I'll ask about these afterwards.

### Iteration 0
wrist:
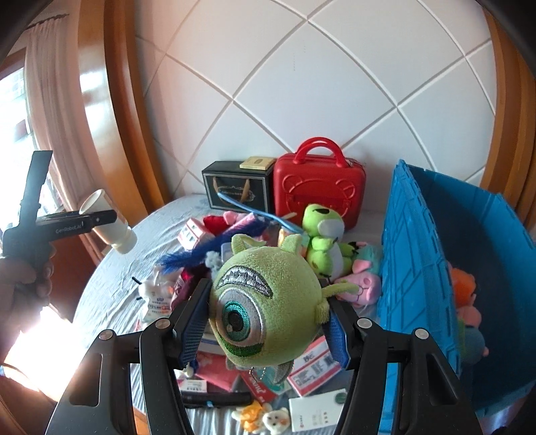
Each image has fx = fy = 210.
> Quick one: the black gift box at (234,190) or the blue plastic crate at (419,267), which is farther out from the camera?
black gift box
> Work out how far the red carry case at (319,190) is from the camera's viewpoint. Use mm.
615

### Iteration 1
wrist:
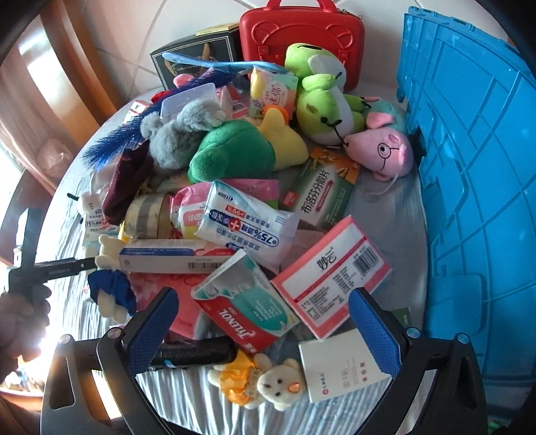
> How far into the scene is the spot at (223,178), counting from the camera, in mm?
225
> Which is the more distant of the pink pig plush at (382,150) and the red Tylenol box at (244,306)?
pink pig plush
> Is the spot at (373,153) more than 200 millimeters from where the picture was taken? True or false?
True.
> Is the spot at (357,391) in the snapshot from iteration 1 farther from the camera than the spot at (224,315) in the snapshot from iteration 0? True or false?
True.
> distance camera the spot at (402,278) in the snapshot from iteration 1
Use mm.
233
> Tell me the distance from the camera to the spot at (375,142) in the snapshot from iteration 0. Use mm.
614
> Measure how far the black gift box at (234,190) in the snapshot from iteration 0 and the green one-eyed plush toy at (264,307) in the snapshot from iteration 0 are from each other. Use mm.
712
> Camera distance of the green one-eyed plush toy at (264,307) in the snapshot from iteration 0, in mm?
82
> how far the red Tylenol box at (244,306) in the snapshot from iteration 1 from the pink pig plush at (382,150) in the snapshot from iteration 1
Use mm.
289
